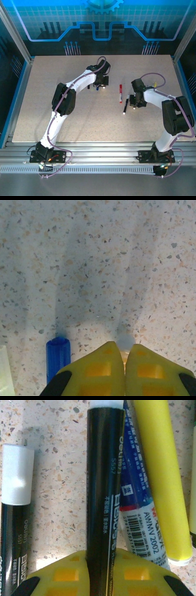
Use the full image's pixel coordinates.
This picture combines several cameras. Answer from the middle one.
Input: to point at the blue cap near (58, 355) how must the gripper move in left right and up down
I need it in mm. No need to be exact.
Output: 41 mm to the left; 9 mm down.
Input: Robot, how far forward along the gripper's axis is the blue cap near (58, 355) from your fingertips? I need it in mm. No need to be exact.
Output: 6 mm.
